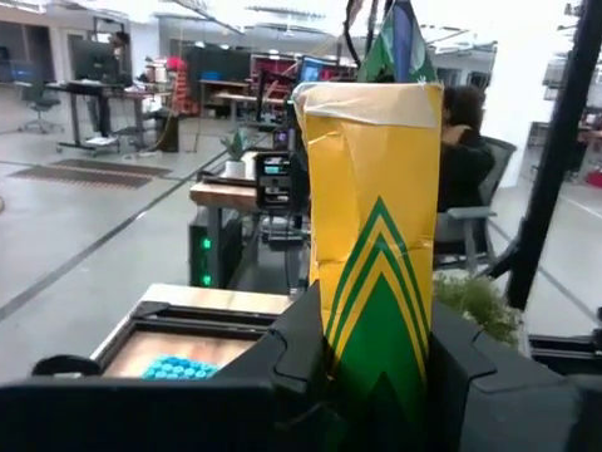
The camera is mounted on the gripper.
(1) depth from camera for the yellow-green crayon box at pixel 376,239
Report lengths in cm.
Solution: approx. 6.9 cm
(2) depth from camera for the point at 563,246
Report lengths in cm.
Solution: approx. 383.5 cm
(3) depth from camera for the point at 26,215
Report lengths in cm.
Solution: approx. 366.7 cm
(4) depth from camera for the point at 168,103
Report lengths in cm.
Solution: approx. 547.6 cm
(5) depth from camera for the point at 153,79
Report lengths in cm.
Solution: approx. 536.9 cm
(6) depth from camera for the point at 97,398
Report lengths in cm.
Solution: approx. 3.5 cm
